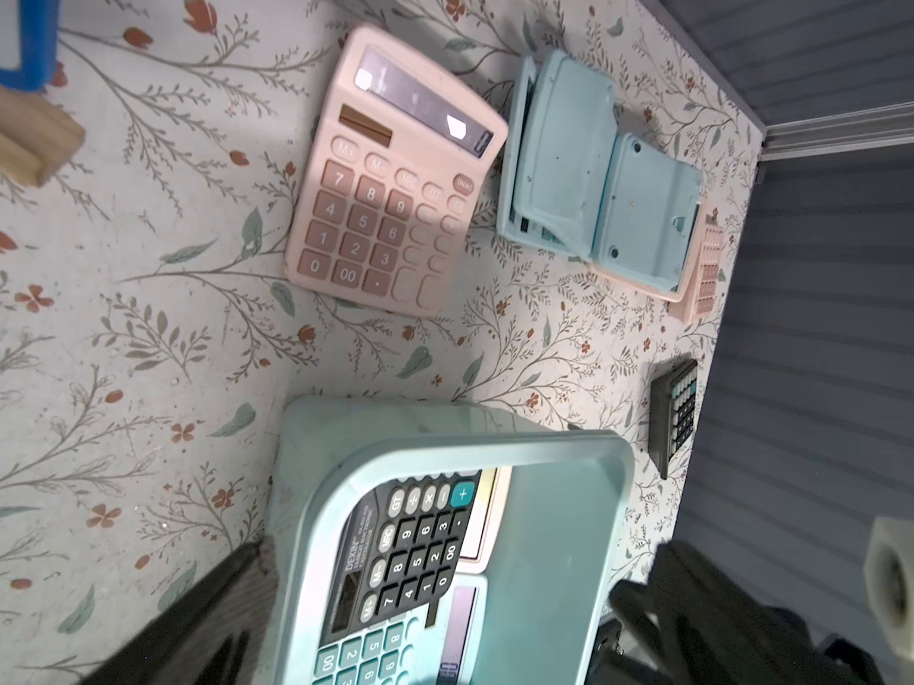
Would a line sliding down from the top of the photo reach the pink calculator at pixel (408,135) before the black calculator at pixel (400,542)? Format: JSON
Answer: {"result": "yes"}
Were the photo printed and hung upside down on a wall, which of the pink calculator at pixel (408,135) or the black calculator at pixel (400,542) would be seen nearer the ceiling? Format: JSON
Answer: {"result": "the black calculator"}
